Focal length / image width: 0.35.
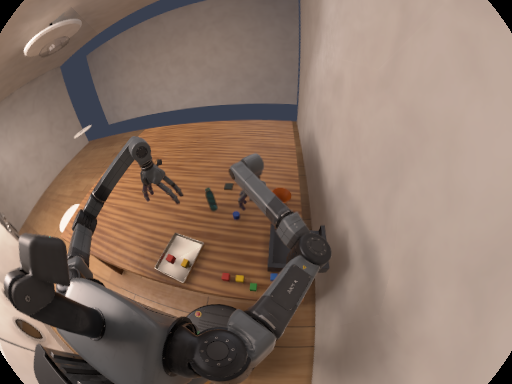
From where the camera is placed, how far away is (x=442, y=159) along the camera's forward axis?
0.832 feet

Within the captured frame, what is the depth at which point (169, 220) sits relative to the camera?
3.090ft

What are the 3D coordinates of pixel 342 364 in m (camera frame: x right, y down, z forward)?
(0.416, 0.830, 0.517)

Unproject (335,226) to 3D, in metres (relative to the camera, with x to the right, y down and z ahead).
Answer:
(0.503, 0.218, 1.061)

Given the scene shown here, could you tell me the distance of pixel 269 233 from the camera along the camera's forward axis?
0.866 meters

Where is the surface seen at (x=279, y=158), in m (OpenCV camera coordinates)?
(0.170, -0.242, 1.288)

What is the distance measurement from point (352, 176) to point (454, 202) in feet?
2.067

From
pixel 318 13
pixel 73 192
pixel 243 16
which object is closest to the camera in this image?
pixel 318 13

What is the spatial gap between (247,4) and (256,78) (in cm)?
199.8

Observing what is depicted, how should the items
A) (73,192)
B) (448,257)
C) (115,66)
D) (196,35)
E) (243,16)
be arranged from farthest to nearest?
(115,66) → (196,35) → (243,16) → (73,192) → (448,257)

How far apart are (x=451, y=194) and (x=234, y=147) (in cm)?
138.3

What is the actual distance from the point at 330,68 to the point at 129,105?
6.260m

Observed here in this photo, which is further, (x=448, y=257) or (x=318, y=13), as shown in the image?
(x=318, y=13)

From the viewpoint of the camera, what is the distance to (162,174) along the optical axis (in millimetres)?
677

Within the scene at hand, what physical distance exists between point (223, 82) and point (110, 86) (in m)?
4.122

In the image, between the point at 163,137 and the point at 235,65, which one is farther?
the point at 235,65

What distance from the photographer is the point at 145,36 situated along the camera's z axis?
2.976m

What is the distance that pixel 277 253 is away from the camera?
78.3 cm

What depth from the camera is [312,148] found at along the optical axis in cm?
191.6

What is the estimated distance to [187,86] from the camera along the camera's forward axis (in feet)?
13.721

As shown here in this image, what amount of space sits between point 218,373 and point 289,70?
4.870m

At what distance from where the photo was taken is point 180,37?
3.136 m
